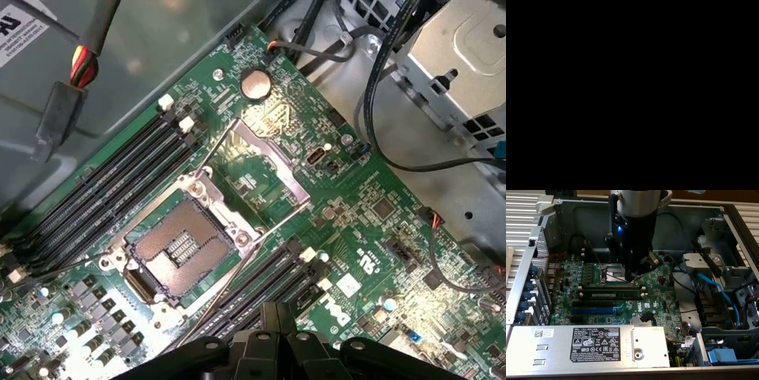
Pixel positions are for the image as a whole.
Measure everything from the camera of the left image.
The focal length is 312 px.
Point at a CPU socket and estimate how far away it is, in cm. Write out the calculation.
Location: (179, 249)
Edges: (151, 275), (213, 220)
Apparent size = √((213 - 151)² + (275 - 220)²) = 83 px
Physical size ≈ 5.7 cm
Depth = focal length × physical size / apparent size = 312 × 5.7 / 83 = 21.4 cm
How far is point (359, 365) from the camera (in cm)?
9.2
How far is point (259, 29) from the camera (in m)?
0.23
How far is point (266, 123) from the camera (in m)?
0.22
